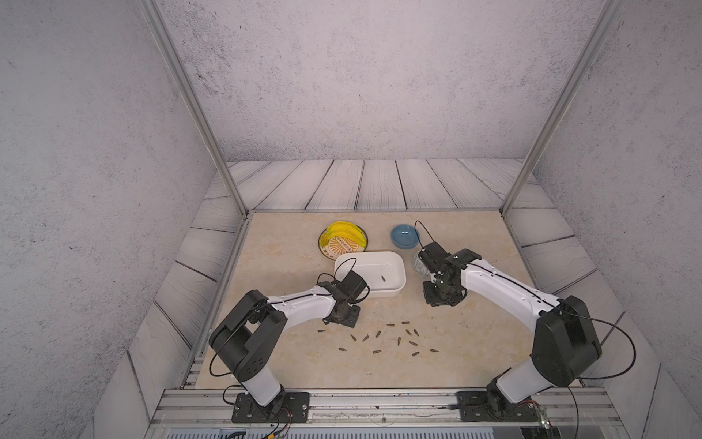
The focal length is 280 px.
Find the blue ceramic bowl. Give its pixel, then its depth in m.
(404, 237), 1.120 m
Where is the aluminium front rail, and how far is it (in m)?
(567, 415), 0.739 m
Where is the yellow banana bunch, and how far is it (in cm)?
(348, 229), 108.5 cm
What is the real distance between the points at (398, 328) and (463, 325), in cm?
21.0
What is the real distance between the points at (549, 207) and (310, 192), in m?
0.921
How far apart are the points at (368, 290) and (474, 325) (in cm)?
39.7
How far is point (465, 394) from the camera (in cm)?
76.4
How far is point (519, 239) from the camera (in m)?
1.184
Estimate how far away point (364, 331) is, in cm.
88.3
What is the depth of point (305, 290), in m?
0.621
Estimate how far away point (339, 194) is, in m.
1.206
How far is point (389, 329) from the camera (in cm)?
89.1
